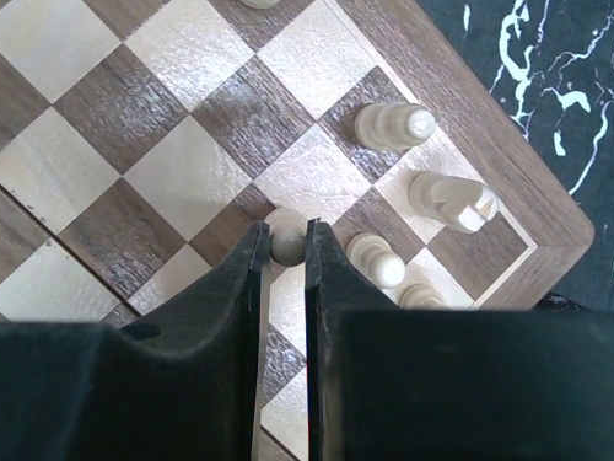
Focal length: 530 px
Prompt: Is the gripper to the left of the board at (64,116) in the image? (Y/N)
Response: N

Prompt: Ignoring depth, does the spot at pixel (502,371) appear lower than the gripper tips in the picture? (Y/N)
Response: Y

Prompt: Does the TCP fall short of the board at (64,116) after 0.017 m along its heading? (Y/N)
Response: Y

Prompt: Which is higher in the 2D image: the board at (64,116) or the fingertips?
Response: the board at (64,116)

